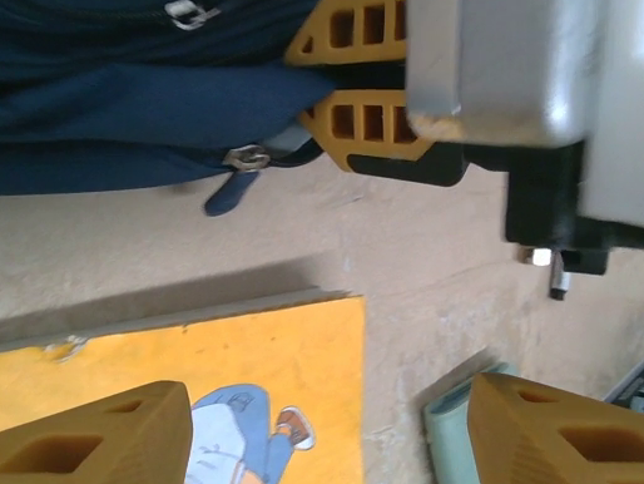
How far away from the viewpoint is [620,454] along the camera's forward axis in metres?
0.072

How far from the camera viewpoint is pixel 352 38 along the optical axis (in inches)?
4.80

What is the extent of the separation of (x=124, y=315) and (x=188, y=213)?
0.045 m

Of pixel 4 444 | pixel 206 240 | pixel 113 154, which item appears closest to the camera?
pixel 4 444

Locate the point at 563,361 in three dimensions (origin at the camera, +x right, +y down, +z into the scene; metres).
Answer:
(0.179, 0.088, 0.365)

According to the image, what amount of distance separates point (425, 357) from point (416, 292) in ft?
0.121

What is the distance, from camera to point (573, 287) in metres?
0.378

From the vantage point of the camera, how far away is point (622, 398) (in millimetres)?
416

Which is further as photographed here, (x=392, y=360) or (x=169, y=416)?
(x=392, y=360)

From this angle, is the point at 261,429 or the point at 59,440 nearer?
the point at 59,440

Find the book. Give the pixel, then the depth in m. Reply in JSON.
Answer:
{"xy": [177, 360], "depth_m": 0.172}

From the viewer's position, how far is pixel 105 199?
0.177 metres

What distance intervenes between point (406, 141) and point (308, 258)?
0.120 metres

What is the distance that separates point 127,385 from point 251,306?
0.056 m

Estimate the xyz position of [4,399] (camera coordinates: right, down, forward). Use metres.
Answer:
(-0.093, 0.046, 0.145)

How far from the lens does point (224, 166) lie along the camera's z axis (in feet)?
0.513

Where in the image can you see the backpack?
[114, 95]

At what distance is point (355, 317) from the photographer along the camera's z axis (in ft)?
0.698

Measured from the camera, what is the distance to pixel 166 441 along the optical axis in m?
0.084
